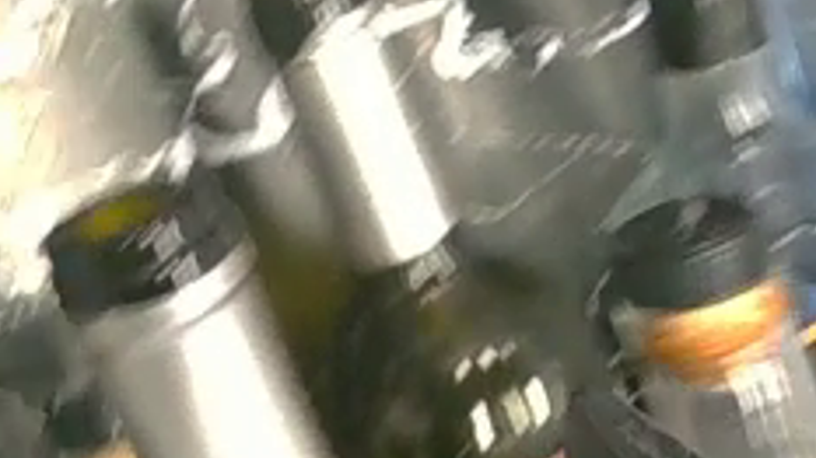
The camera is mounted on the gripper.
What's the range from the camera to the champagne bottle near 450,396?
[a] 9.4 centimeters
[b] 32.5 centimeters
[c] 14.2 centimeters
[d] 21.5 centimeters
[b] 32.5 centimeters
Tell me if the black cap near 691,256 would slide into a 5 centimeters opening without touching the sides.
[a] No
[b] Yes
[b] Yes
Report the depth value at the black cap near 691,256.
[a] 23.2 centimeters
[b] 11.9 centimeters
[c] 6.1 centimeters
[a] 23.2 centimeters
